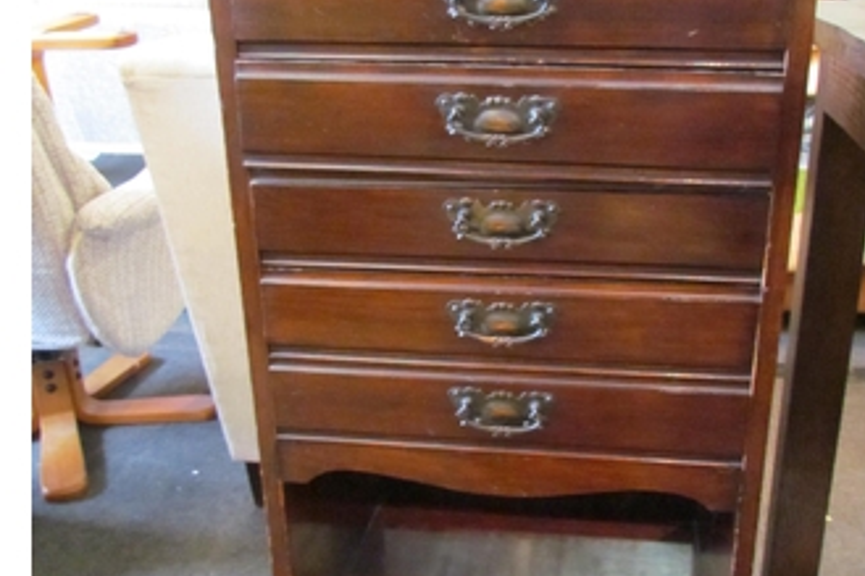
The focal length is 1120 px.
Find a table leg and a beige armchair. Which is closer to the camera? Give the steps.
Table leg: pixel (813, 393), depth ~ 121.0 cm
Beige armchair: pixel (90, 298), depth ~ 178.4 cm
Depths: 121.0 < 178.4
Answer: table leg
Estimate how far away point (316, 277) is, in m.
1.02
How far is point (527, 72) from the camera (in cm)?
94.1
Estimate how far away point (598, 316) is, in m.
1.01
